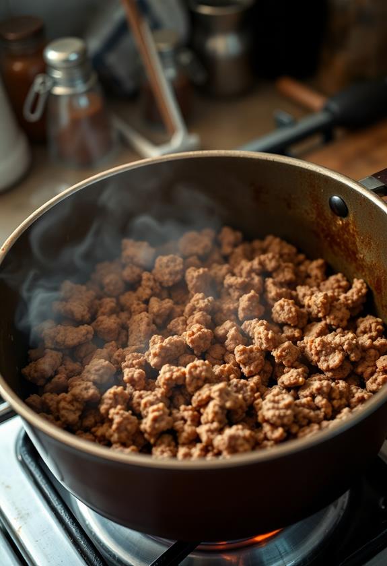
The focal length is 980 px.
Determine the length of the spice shaker near (71, 104). Give it in millimetres. No need to be exact. Write numbers in words. Answer: One hundred one millimetres
How far is the metal shaker lid near (68, 65) from the spice shaker near (71, 104)? Give it in millimetres. No need to be exact. Write numbers in words. Answer: Thirty-three millimetres
Across, is the metal shaker lid near (68, 65) bigger than 20 millimetres? Answer: Yes
